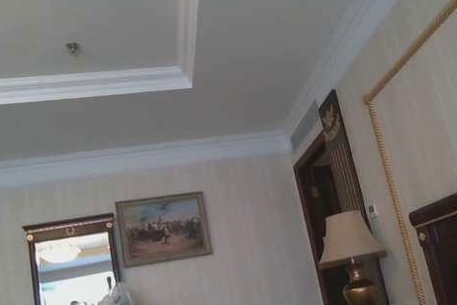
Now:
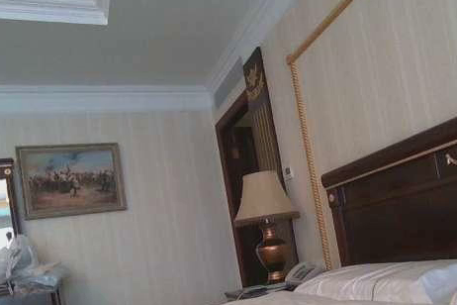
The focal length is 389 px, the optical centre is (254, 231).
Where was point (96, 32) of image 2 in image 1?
[182, 95]
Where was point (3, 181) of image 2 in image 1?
[105, 234]
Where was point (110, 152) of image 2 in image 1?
[196, 201]
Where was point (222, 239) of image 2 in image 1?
[305, 279]
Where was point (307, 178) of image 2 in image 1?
[393, 216]
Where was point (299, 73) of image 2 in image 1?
[377, 111]
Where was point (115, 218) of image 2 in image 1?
[202, 263]
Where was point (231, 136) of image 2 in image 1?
[310, 175]
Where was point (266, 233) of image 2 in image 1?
[353, 274]
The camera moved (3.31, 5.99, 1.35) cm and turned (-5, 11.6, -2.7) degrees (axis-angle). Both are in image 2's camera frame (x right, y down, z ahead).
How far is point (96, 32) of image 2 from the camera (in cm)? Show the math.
Match in image 1: (182, 95)
Lens distortion: small
Without the rotation = (182, 95) rotated by (5, -11.6, 2.7) degrees = (100, 40)
Parallax in y = 40 - 32 = 8 px, too small to triangulate
Estimated depth ≈ 267.1 cm
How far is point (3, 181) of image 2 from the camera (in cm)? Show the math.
Match in image 1: (105, 234)
Lens distortion: small
Without the rotation = (105, 234) rotated by (5, -11.6, 2.7) degrees = (6, 189)
Parallax in y = 189 - 181 = 8 px, too small to triangulate
Estimated depth ≈ 307.8 cm
